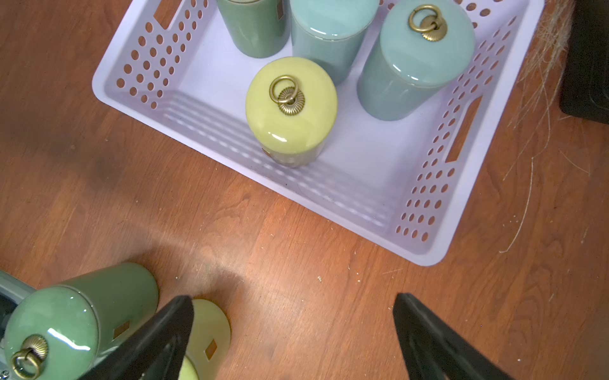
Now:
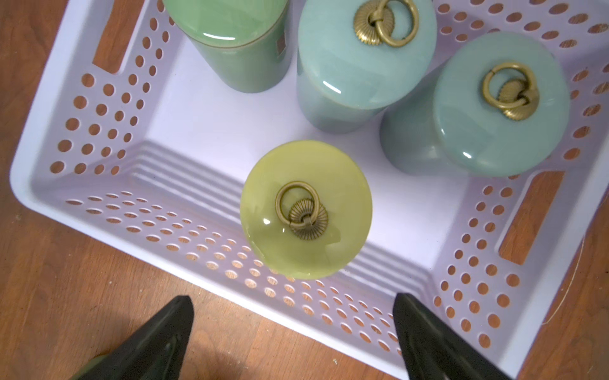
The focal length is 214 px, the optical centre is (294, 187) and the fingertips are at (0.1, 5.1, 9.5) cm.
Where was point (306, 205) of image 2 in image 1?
[290, 90]
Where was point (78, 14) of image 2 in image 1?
out of view
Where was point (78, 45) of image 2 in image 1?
[147, 1]
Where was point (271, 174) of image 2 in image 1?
[268, 73]
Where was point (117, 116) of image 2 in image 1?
[161, 61]
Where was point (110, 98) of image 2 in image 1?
[159, 46]
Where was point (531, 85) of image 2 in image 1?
[438, 16]
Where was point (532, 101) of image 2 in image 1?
[440, 26]
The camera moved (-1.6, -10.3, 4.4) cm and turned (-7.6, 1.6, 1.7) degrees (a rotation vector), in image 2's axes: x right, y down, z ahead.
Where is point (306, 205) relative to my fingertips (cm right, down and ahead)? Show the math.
Match in image 1: (290, 90)
Lens distortion: small, but non-square pixels can throw off triangulation
Depth by eye: about 11.4 cm
Right of the camera = (x - centre x) * depth / focal length = (306 - 294) * 11.4 / 214 = 0.6 cm
Down from the camera = (y - centre y) * depth / focal length = (205 - 187) * 11.4 / 214 = 1.0 cm
From the fingertips = (right, down, depth) - fingertips = (0.6, 1.0, 11.4) - (0.1, 5.1, 9.5) = (0.5, -4.1, 1.9) cm
Between the fingers? no
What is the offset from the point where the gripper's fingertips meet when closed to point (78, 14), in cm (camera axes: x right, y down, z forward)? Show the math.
Match in image 1: out of view, so can't triangulate
Depth by eye: about 12.8 cm
Right of the camera: about -13.0 cm
Down from the camera: about -9.7 cm
From the fingertips = (right, down, depth) - fingertips = (-13.0, -9.7, 12.8) - (0.1, 5.1, 9.5) = (-13.1, -14.8, 3.3) cm
Between the fingers? no
